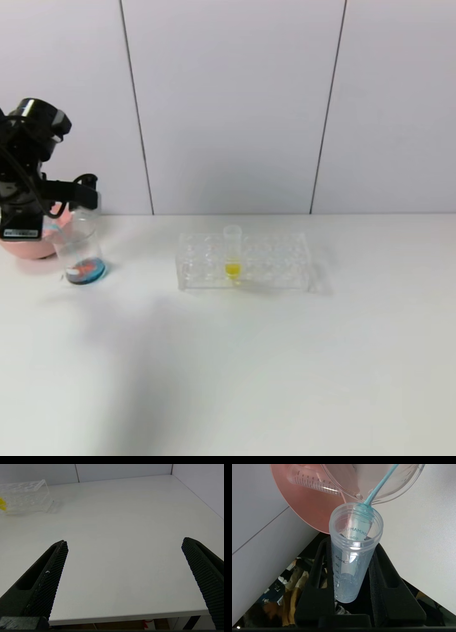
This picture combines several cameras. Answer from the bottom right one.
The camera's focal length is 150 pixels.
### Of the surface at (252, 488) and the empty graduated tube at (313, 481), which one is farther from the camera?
The surface at (252, 488), it's more distant.

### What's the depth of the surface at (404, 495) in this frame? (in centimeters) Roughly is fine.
It's 22cm away.

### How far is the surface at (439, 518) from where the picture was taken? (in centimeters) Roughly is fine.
Its depth is about 22cm.

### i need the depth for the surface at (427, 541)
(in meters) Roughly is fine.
I'd estimate 0.26m.

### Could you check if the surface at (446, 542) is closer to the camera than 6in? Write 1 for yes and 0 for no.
0

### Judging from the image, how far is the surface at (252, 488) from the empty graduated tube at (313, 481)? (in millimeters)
Around 151mm, point to point.

